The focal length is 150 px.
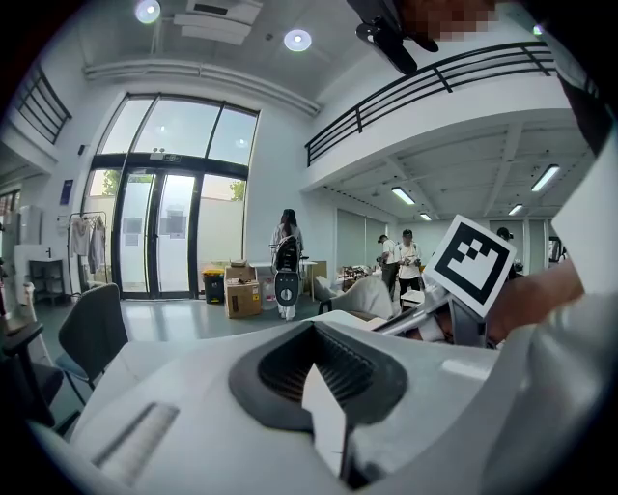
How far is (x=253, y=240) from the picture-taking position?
261.0 cm

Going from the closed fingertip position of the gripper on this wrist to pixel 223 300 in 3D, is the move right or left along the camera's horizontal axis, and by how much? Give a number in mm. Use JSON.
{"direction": "left", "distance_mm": 1512}

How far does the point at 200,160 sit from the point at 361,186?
3.467m

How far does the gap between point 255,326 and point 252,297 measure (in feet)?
1.348

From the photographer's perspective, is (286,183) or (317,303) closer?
(317,303)

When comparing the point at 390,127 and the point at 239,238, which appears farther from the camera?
the point at 239,238

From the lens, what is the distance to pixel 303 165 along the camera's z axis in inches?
123.16

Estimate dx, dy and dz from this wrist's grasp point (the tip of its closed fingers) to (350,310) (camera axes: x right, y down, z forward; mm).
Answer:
(288, 412, 934)

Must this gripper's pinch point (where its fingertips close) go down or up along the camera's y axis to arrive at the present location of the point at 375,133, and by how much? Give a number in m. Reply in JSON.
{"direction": "up", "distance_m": 1.657}

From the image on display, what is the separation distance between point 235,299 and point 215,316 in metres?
0.429

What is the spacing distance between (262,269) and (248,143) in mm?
2714

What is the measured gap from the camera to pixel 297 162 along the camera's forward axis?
119.68 inches

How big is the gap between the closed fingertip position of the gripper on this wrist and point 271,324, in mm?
1935

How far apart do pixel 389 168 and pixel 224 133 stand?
3384 mm

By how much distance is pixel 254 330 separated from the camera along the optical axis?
1.565 meters

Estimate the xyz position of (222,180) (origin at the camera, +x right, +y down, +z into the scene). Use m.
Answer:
(-1.723, -1.355, 2.437)

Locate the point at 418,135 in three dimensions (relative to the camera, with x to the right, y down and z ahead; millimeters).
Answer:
(1231, -1307, 1190)

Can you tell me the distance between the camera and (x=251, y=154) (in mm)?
2567

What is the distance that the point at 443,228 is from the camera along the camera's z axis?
4.167m

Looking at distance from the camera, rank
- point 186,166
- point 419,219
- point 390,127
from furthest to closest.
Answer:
point 419,219 → point 186,166 → point 390,127

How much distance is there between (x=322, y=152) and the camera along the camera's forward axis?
8.986ft

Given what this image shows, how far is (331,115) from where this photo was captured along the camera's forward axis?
8.359 feet

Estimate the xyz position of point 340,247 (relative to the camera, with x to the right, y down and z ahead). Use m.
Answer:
(0.806, -0.074, 3.964)

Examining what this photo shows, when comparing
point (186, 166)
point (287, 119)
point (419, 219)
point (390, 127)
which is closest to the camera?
point (390, 127)

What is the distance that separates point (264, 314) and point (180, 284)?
1676mm

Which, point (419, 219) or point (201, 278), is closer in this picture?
point (201, 278)

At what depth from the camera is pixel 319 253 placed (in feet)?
11.298
